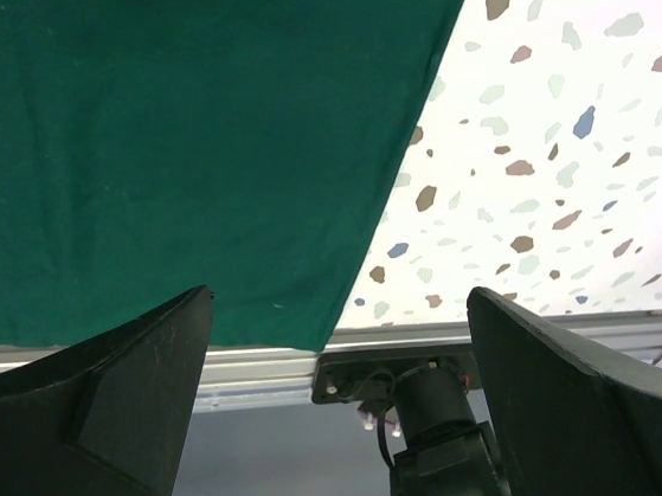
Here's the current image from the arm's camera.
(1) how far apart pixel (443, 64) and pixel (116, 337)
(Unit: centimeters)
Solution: roughly 19.9 cm
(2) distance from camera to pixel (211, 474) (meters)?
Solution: That's 0.517 m.
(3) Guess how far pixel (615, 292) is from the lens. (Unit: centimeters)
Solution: Pixel (615, 292) sits about 40.8 cm away.
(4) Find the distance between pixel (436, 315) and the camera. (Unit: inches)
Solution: Somewhere near 15.1 in.
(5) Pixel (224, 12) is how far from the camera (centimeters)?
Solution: That's 19.4 cm.
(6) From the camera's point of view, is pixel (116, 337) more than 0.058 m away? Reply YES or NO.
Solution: YES
